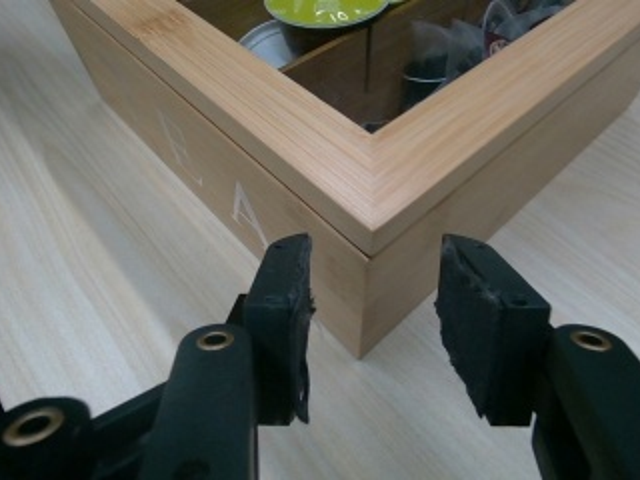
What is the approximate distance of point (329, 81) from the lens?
0.178 meters

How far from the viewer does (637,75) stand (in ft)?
0.681

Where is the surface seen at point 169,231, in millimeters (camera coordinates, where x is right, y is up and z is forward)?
(-73, 4, 213)

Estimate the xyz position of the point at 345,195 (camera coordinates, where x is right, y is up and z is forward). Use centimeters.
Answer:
(0.6, 1.1, 10.8)

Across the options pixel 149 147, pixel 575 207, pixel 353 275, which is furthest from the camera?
pixel 149 147

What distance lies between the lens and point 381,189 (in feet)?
0.358

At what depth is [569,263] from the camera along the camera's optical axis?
19.3 centimetres

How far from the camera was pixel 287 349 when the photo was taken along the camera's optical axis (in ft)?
0.238

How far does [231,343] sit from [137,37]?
0.432 feet

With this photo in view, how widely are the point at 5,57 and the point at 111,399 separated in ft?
0.881

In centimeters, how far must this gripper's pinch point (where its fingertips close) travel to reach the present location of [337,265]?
2.0

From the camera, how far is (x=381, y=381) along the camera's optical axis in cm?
16.6

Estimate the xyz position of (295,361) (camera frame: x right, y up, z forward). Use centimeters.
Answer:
(-0.4, -2.1, 7.4)

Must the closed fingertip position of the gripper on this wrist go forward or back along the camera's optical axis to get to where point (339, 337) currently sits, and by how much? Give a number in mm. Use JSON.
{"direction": "forward", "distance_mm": 60}

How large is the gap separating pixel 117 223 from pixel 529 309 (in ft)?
0.658

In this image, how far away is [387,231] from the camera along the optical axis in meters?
0.107

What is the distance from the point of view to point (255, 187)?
0.479 ft

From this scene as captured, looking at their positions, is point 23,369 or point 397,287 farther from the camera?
point 23,369

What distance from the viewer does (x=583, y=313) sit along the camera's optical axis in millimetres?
179

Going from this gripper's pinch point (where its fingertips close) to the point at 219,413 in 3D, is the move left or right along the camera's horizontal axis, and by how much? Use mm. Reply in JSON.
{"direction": "left", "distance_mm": 26}

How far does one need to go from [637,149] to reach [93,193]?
29.5 centimetres

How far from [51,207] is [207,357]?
0.661ft

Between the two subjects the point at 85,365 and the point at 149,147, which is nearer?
the point at 85,365

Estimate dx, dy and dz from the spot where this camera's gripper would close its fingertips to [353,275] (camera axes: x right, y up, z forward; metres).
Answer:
(-0.004, -0.004, 0.013)

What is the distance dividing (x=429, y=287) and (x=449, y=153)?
0.247 feet

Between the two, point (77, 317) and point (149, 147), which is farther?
point (149, 147)

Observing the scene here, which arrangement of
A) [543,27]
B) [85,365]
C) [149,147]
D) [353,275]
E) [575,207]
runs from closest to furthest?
1. [353,275]
2. [543,27]
3. [85,365]
4. [575,207]
5. [149,147]
